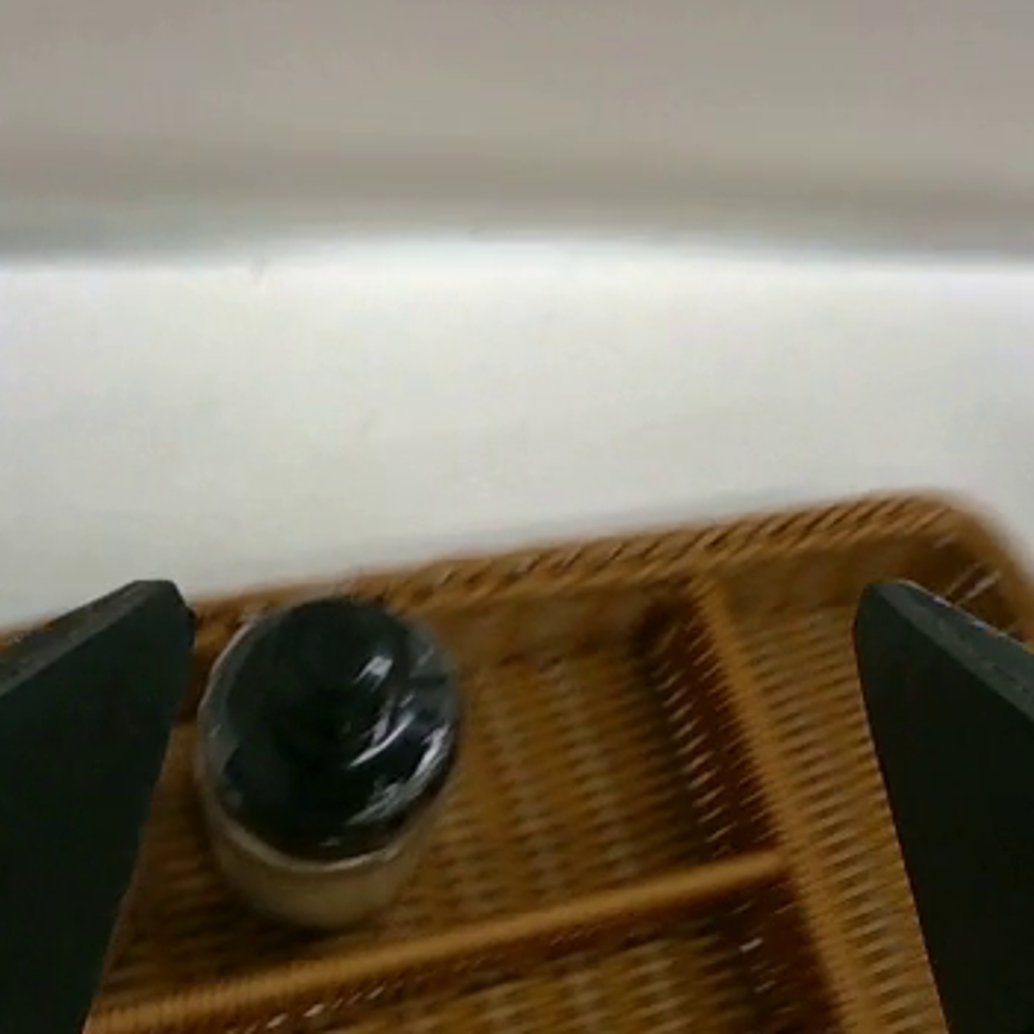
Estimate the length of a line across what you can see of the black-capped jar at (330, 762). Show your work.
Actual span ≈ 5.6 cm
Edge pixels: (202, 720), (439, 799)
Apparent span = √((439 − 202)² + (799 − 720)²) = 250 px
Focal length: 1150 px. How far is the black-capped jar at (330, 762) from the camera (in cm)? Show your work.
Depth = focal length × actual span / apparent span = 1150 × 5.6 / 250 = 25.8 cm
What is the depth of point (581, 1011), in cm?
33.7
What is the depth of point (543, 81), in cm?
46.3
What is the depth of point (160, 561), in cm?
38.8
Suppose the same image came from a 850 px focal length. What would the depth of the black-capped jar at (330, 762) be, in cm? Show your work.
Depth = focal length × actual span / apparent span = 850 × 5.6 / 250 = 19.0 cm
